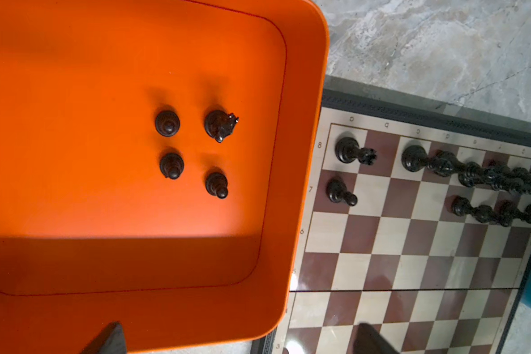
Which way should the camera pan to bring the black pawn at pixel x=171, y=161 to the middle of the frame: right or left? Answer: left
If you swept your gaze across the photo from one side edge to the other, which edge, right or left, should you start from to reach the black pawn as late as possible? Answer: right
